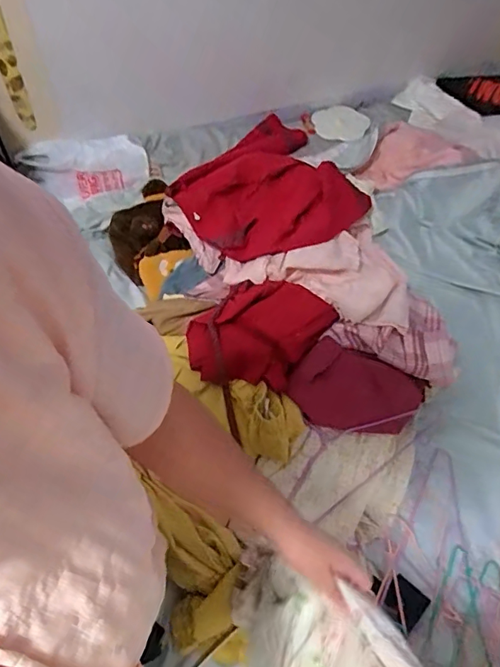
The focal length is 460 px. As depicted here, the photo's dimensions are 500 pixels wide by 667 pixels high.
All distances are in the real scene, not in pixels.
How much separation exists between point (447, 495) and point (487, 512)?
76mm

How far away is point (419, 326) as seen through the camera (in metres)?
0.958

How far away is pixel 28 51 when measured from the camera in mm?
953

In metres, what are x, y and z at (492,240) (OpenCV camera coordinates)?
(0.548, -0.195, 1.133)

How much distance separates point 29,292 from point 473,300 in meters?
1.078

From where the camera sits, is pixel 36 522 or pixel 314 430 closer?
pixel 36 522

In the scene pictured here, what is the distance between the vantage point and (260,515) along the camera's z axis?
0.430 meters

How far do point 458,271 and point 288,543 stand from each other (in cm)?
86.8

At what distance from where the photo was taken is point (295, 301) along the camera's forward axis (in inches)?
34.94

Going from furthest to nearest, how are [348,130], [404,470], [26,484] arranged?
[348,130] → [404,470] → [26,484]

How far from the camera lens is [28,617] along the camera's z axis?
18.0 centimetres

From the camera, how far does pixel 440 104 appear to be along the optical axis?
4.369 feet

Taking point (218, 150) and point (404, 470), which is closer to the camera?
point (404, 470)

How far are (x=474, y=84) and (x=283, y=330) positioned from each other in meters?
0.906

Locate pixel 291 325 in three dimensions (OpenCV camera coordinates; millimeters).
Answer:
(74, -6, 860)

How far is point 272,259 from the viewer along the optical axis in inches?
36.60

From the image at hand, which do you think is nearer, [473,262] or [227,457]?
[227,457]

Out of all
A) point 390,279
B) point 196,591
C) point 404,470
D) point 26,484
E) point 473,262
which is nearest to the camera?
point 26,484

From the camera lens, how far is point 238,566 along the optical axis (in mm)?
702

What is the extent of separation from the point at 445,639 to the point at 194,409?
25.35 inches

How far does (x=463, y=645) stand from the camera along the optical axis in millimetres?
707

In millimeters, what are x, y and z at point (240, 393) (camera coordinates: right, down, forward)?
(-18, 113, 804)

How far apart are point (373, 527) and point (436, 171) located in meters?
0.830
